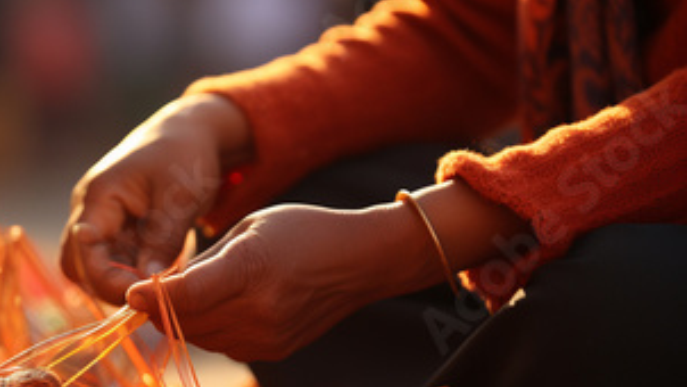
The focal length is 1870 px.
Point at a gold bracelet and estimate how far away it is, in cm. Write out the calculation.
Position in the image: (433, 237)
Edge pixels: (406, 192), (460, 290)
Size in pixels = sqrt((460 - 406)^2 + (290 - 192)^2) = 112 px
Actual size: about 4.5 cm
Distance from the camera = focal length * actual size / size in pixels = 1870 * 4.5 / 112 = 75.1 cm
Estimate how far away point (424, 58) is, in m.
0.96
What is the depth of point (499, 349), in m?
0.76
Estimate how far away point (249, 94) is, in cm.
92.1
